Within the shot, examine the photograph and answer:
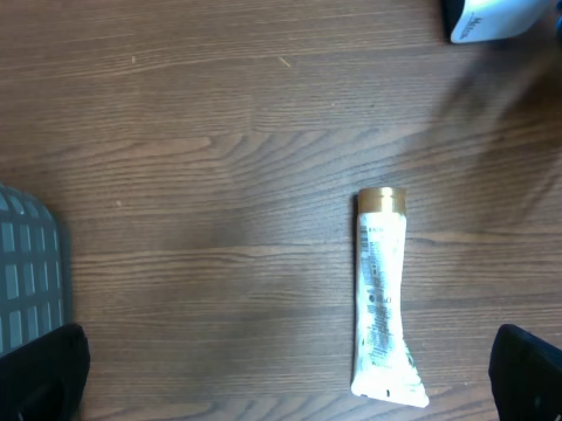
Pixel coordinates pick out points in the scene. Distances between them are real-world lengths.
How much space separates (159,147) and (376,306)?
28.7 centimetres

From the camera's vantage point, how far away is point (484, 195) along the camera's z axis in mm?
414

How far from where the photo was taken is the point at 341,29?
43.5cm

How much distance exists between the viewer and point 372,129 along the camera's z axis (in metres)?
0.42

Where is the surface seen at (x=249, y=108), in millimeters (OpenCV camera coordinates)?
(-35, -115, 428)

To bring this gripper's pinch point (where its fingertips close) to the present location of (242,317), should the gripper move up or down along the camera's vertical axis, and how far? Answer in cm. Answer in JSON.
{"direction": "down", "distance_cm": 8.1}

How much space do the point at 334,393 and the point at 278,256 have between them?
155 mm

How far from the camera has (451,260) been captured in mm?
408

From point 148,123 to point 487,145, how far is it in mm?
380

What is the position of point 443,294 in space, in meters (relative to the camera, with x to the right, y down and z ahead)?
(0.174, 0.090, 0.405)

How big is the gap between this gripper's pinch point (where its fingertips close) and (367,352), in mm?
312

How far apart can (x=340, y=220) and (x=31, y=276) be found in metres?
0.30

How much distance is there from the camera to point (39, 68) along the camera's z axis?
0.44m

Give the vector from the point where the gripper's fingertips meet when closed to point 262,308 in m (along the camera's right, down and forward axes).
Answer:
(-0.019, 0.071, 0.312)

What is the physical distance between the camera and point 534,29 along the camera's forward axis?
1.414ft

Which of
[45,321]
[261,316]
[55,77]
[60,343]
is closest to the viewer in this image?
[60,343]

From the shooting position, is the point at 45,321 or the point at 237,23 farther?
the point at 237,23

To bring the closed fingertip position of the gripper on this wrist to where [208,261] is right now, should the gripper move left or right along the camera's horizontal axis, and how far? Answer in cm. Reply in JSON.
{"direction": "left", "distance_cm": 7.8}

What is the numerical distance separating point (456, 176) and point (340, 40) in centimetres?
20.2

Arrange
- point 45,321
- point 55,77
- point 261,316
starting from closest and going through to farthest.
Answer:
point 45,321 → point 261,316 → point 55,77

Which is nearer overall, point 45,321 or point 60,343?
point 60,343

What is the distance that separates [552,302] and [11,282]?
51.5 centimetres

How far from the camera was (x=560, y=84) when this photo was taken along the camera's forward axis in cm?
42.4

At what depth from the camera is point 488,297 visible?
403 mm

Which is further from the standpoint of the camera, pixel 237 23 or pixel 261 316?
pixel 237 23

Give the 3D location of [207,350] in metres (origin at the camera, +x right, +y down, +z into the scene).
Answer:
(-0.078, 0.149, 0.404)

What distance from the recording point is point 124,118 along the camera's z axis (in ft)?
1.41
